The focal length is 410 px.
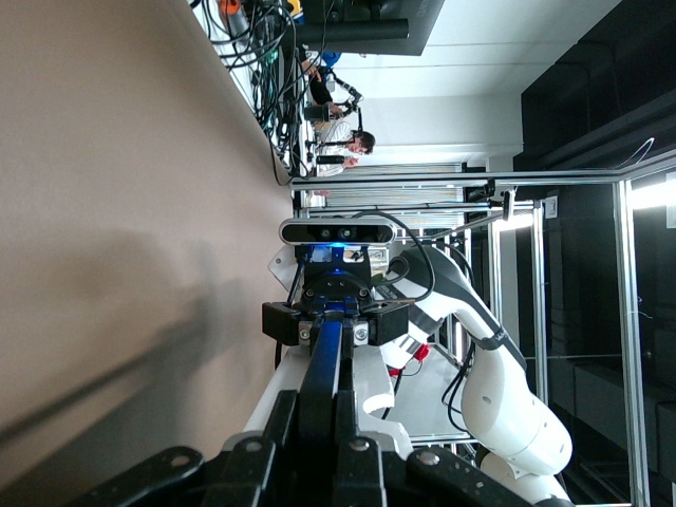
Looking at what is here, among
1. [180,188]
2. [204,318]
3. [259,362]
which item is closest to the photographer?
[180,188]

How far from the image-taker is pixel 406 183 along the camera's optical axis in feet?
4.708

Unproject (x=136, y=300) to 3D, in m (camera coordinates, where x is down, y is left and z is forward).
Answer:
(0.035, 0.169, 0.337)

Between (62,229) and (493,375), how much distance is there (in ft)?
1.994

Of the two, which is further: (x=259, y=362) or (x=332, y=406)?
(x=259, y=362)

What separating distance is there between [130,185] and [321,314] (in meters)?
0.195

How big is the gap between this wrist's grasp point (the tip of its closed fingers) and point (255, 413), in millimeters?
40

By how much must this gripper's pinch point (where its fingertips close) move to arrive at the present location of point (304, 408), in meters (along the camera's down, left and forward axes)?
(-0.011, 0.002, -0.024)

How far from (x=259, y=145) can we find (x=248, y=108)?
0.363 ft

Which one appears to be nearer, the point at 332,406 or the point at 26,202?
the point at 332,406

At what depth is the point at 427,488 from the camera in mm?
103

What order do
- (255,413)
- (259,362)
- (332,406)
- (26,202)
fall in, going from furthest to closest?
(259,362) > (26,202) > (255,413) > (332,406)

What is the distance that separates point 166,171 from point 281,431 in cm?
34.6

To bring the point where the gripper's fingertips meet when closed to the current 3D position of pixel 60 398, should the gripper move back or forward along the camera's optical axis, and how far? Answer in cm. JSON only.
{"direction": "forward", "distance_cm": 7.7}

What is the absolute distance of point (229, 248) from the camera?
631mm

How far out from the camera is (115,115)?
0.313 meters

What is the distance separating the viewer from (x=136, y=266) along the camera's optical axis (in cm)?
33.9

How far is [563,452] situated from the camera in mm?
661

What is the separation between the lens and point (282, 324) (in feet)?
0.971

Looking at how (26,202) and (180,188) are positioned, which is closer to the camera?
(26,202)

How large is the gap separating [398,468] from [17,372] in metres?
0.207

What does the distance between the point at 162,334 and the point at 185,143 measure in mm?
215

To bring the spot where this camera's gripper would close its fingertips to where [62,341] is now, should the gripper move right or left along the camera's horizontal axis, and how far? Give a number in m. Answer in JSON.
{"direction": "left", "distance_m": 0.158}

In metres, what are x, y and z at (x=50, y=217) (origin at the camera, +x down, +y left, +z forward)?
(-0.024, 0.171, 0.238)

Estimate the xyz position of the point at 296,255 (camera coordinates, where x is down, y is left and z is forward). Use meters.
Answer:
(-0.003, 0.042, 0.385)

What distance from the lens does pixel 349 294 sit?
34.3 centimetres

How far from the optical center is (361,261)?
1.234 feet
